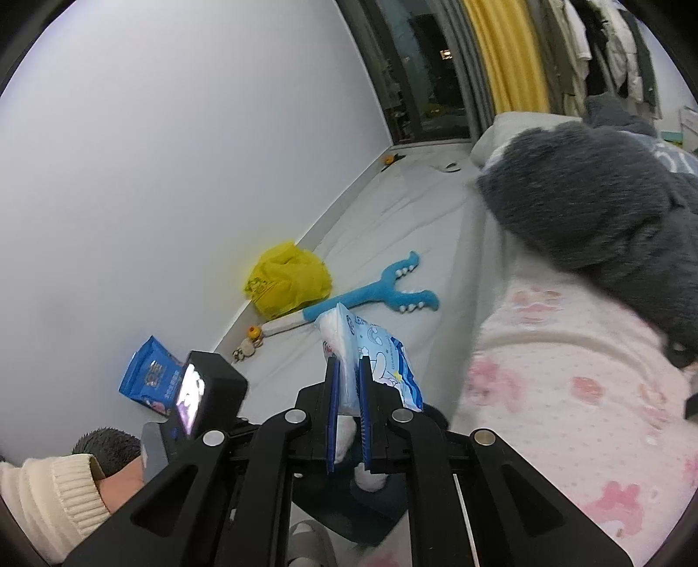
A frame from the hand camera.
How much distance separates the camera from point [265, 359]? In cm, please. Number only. 90.2
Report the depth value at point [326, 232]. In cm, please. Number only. 137.8
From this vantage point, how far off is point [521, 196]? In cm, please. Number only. 19.7
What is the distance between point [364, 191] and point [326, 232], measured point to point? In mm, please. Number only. 477
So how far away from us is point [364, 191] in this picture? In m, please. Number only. 1.633
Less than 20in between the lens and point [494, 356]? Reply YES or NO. YES
